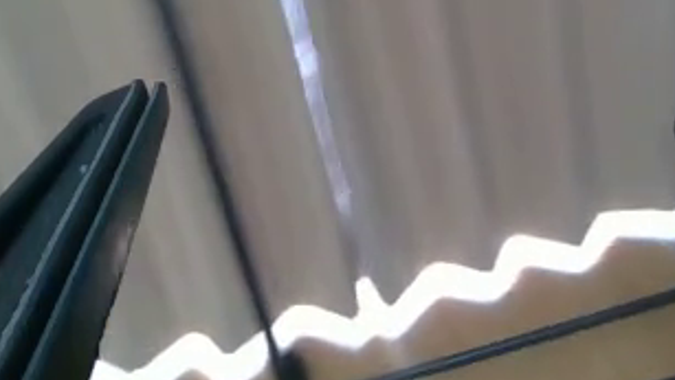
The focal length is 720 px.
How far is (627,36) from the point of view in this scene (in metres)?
1.086

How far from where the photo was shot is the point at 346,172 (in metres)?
1.131

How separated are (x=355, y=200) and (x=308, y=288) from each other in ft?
0.622

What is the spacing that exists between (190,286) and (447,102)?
0.517 meters

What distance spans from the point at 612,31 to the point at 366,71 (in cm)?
39.1

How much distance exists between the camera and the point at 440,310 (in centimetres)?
123.0

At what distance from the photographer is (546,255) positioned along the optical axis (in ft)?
4.141

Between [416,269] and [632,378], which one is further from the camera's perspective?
[416,269]

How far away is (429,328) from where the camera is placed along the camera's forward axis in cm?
120.2

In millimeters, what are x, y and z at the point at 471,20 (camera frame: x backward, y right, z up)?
(-1041, 201, 253)

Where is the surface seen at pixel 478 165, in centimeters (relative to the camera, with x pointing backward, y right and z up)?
(-116.0, 23.1, 4.0)

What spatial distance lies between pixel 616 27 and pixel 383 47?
0.369 meters

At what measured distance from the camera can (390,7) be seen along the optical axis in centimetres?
102.3

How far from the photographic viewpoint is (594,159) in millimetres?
1186

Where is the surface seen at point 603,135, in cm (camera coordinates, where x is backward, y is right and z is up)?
(-116.7, 44.4, 9.2)

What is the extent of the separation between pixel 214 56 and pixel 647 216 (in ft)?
2.631

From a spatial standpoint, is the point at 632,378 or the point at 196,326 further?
the point at 196,326

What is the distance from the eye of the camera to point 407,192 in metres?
1.177

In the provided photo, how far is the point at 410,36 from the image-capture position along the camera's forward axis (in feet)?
3.420

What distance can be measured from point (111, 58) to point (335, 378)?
597 millimetres
